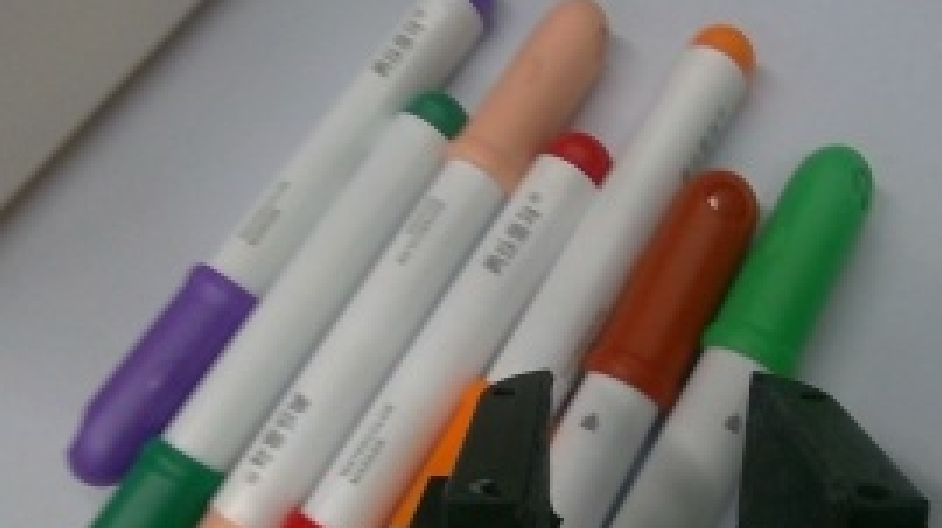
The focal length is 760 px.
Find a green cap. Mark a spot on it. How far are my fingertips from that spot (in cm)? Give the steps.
Where the fingertips would meet: pixel (634, 422), depth ≈ 11.2 cm
Green cap: pixel (803, 246), depth ≈ 13.7 cm
Forward = object depth − fingertip depth = 13.7 − 11.2 = 2.5 cm
Right of the fingertips ≈ 3.2 cm
Down from the fingertips ≈ -3.0 cm
Distance = √(forward² + right² + down²) = √(2.5² + 3.2² + (-3.0)²) = 5.0 cm
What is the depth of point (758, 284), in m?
0.135
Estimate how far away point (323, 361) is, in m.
0.143
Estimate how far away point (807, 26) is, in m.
0.166
